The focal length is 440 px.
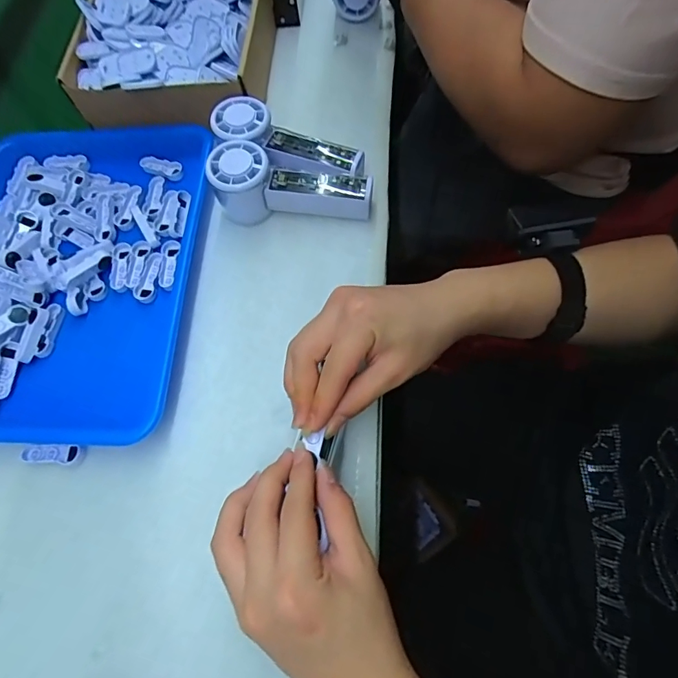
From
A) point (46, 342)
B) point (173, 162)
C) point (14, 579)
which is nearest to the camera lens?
point (14, 579)

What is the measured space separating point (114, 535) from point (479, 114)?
1.561 ft

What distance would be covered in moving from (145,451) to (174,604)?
11.8 centimetres

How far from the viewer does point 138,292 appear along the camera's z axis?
415 millimetres

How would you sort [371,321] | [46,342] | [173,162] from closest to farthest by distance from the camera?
[371,321] < [46,342] < [173,162]

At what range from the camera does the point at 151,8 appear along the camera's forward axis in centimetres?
48.7

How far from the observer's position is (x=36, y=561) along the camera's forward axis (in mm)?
339

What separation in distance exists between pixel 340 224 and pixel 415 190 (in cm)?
24.4

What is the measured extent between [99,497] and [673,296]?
19.11 inches

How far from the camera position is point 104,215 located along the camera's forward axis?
44.6 centimetres

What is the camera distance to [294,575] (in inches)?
9.02

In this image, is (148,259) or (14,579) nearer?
(14,579)

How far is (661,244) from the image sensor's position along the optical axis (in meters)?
0.346

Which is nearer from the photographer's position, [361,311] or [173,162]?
[361,311]

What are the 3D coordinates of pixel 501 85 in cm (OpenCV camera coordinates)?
(13.8, -21.5, 36.9)

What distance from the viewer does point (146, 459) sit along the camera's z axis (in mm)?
364

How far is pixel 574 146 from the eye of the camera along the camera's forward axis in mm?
365

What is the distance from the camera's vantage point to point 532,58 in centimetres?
33.1

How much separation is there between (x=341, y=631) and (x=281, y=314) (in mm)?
253

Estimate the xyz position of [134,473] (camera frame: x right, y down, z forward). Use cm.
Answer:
(-16.9, 11.1, 35.9)

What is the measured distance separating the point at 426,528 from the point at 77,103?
34.76 inches

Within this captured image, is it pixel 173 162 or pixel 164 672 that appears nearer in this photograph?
pixel 164 672

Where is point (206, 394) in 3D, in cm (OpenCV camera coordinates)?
(-11.5, 4.8, 37.7)
